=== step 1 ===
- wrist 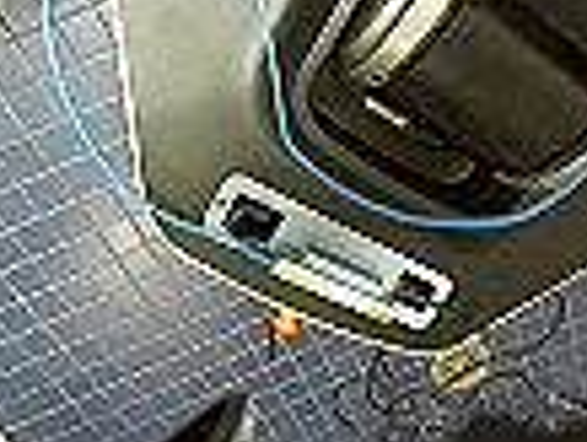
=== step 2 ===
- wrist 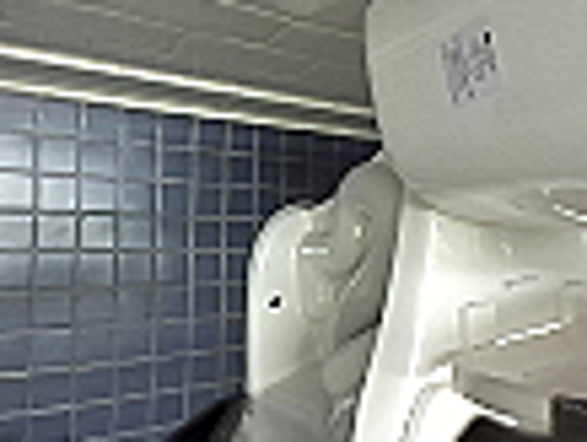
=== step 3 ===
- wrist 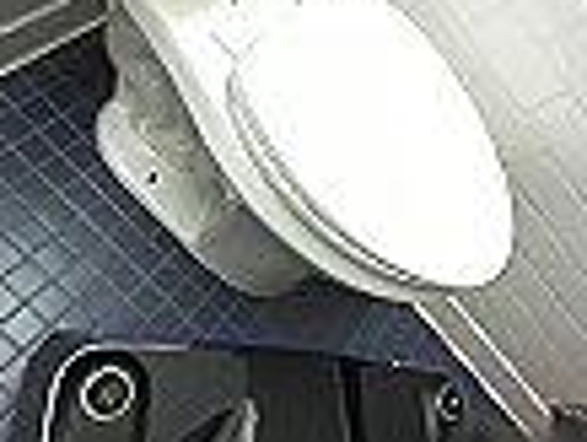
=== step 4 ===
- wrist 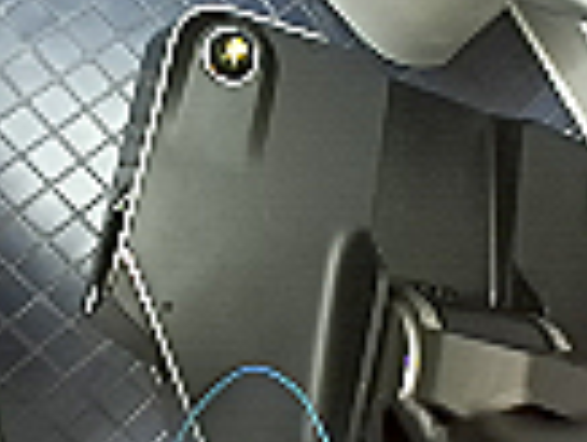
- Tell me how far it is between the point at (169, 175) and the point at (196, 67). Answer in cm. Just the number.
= 10.4
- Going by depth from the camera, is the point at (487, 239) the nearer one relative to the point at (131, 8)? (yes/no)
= Yes
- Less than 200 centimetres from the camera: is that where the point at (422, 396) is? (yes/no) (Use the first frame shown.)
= Yes
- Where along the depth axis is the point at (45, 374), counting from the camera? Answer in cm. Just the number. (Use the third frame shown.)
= 54.4
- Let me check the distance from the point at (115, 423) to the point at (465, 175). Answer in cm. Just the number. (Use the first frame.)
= 73.6
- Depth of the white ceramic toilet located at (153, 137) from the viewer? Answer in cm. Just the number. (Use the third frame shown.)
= 82.9
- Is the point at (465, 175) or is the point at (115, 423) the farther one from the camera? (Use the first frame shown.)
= point at (115, 423)
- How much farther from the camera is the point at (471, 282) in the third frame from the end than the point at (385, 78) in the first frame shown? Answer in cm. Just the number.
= 13.7
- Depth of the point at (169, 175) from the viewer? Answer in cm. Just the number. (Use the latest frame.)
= 43.8
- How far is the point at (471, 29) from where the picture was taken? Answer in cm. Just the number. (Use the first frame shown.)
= 26.2
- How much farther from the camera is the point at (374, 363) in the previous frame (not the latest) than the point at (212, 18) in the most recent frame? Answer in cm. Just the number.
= 29.7
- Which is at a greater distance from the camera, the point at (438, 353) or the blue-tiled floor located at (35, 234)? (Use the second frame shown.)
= blue-tiled floor located at (35, 234)
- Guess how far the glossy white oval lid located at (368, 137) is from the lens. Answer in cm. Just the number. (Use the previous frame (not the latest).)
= 58.4
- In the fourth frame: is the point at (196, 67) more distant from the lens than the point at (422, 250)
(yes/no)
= No
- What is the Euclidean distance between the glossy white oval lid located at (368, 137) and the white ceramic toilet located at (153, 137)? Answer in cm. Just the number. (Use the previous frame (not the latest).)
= 41.1
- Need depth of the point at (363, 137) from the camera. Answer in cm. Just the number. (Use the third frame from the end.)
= 90.8
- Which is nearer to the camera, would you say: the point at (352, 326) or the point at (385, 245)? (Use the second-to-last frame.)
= point at (385, 245)
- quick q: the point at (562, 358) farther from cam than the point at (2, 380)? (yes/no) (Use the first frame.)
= Yes
